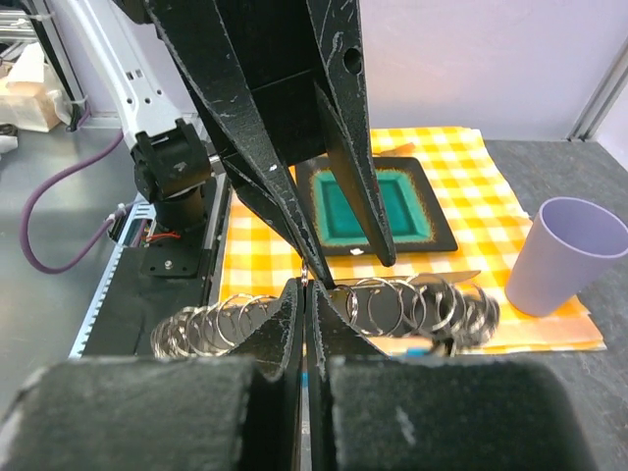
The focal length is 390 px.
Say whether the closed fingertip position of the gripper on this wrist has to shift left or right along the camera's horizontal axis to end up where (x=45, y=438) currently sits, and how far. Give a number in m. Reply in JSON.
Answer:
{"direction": "left", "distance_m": 0.019}

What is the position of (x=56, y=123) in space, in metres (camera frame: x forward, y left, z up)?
(0.704, 0.475, 0.210)

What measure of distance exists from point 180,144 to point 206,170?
0.138 feet

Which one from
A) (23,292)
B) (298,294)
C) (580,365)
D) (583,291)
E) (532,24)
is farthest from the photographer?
(532,24)

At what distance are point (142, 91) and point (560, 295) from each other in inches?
20.05

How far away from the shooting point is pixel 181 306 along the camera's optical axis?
0.451 m

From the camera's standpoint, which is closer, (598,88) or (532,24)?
(532,24)

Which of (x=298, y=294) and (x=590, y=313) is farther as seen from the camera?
(x=590, y=313)

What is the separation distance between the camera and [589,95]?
75.8 centimetres

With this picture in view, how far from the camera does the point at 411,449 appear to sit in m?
0.030

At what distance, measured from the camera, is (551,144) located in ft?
2.416

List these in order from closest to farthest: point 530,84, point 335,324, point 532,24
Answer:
point 335,324, point 532,24, point 530,84

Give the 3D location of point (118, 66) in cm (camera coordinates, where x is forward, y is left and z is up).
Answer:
(40.1, 20.5, 18.0)

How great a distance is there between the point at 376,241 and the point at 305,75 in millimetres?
79

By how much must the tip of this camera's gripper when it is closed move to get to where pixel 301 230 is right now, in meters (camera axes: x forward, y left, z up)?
(0.001, 0.002, 0.023)

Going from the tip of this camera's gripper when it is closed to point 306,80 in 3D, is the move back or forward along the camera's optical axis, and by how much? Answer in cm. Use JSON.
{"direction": "forward", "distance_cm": 2.1}

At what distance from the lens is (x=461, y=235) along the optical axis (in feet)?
1.790

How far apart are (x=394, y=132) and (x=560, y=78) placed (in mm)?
340

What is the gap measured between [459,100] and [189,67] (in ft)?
2.419

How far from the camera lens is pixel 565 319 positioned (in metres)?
0.454

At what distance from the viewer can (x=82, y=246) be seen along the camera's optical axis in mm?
509

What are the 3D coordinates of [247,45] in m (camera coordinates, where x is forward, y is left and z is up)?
(0.152, 0.026, 0.076)

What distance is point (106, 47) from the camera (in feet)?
1.304

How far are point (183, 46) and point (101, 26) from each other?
35.0 cm

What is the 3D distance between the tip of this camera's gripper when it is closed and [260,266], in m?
0.347

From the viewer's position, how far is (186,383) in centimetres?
3.3

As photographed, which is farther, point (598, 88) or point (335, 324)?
point (598, 88)
